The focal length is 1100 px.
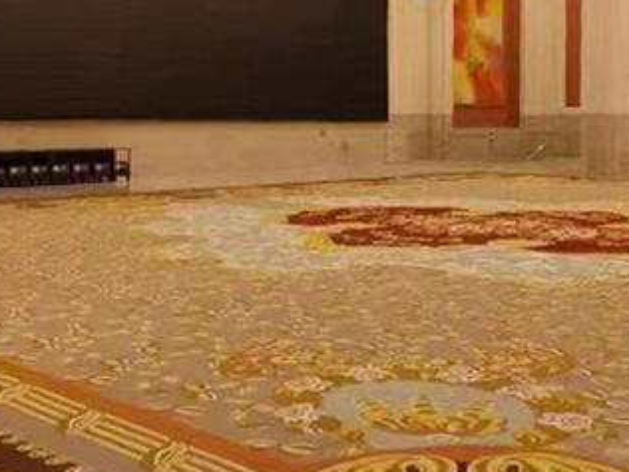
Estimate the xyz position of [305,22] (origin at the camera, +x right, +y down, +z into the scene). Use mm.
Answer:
(-123, -3498, 18387)

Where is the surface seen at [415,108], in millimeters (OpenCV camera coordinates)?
(1906, -2406, 20816)

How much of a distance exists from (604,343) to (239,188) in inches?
387

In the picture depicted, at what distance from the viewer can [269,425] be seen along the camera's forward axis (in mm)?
3060

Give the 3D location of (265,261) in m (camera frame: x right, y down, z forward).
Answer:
(-0.28, 0.15, 6.59)

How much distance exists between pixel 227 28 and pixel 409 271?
1197cm

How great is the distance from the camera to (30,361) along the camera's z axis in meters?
3.99

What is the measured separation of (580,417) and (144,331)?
2013 mm

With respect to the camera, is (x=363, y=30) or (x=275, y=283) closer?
(x=275, y=283)

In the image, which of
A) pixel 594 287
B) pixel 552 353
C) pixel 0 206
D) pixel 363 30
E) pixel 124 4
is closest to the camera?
pixel 552 353

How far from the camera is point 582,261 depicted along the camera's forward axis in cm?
636

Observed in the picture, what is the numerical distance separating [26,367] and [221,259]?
113 inches

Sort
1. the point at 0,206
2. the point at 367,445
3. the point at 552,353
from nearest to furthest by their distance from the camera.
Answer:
the point at 367,445, the point at 552,353, the point at 0,206

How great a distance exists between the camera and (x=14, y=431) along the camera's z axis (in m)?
3.11

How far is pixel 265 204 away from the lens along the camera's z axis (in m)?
11.3

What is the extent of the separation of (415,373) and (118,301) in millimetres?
1986

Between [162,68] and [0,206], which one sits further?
[162,68]

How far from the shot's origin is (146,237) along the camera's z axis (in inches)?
314

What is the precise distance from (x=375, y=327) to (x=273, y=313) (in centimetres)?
56

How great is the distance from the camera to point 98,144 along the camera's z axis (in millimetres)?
16284

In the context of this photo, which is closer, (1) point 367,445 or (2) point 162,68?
(1) point 367,445

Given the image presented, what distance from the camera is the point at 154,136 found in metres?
16.9

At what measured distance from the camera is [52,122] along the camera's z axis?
1569cm
